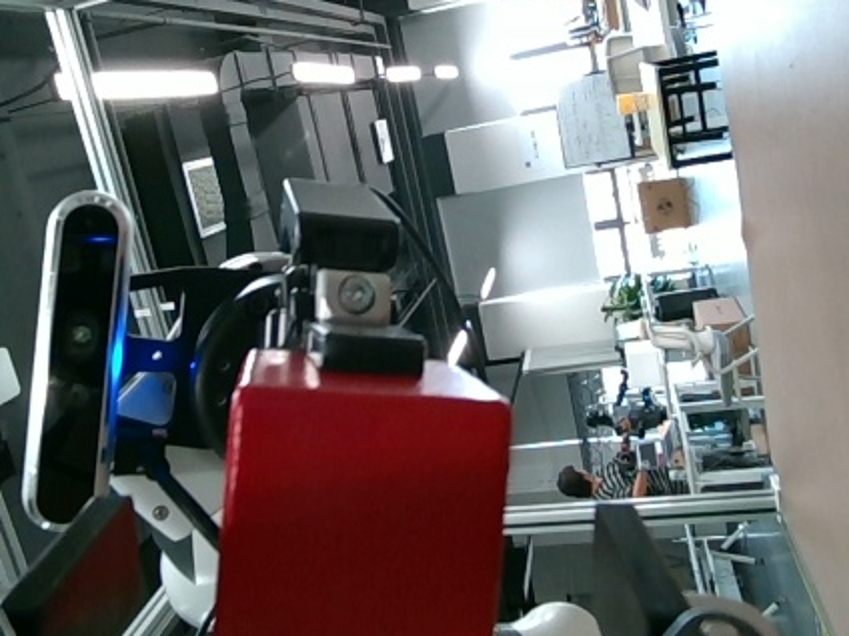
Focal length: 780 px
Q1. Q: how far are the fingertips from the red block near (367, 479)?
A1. 15 mm

